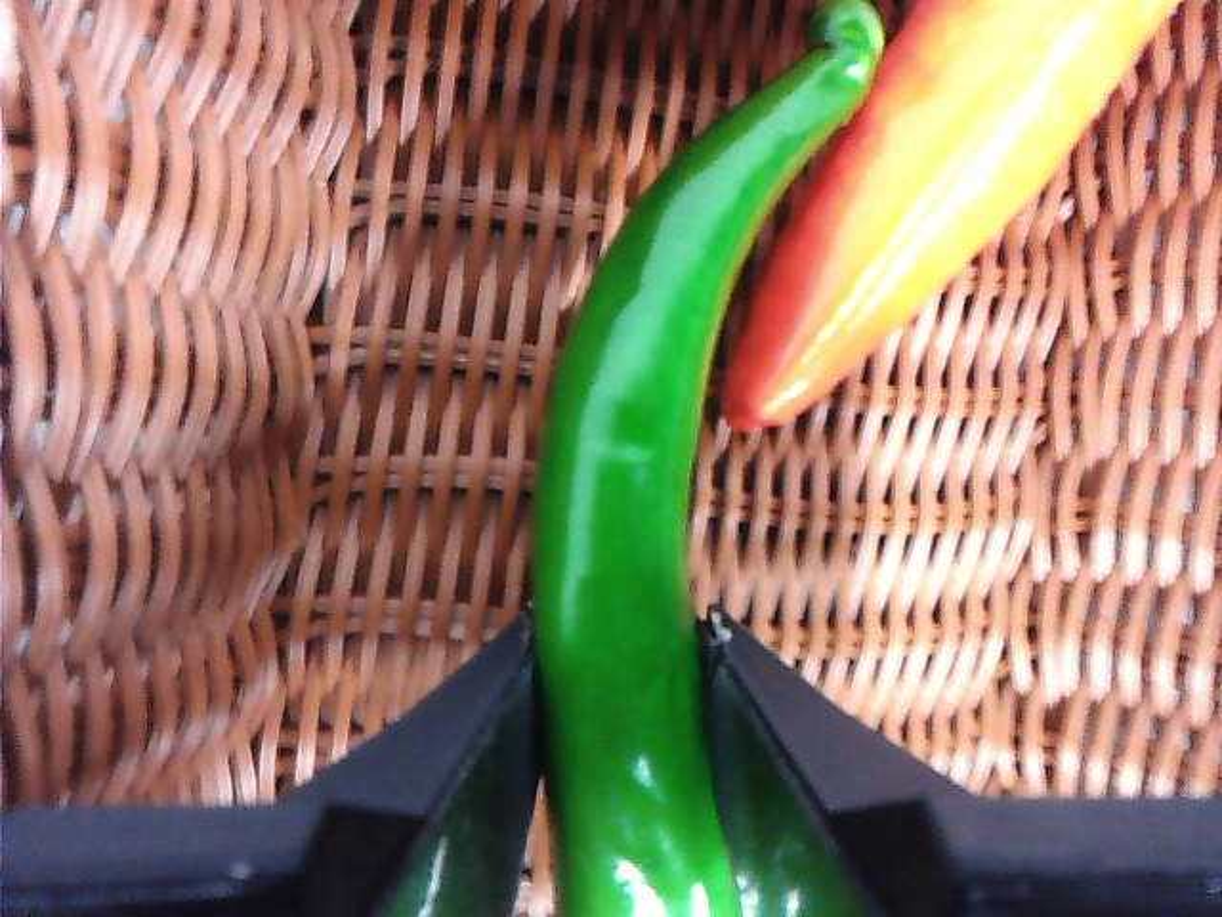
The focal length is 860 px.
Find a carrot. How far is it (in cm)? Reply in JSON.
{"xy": [934, 172], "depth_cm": 12.6}
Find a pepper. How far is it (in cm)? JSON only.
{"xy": [623, 575], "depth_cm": 10.2}
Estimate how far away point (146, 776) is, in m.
0.112
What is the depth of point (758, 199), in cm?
11.6
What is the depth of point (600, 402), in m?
0.105
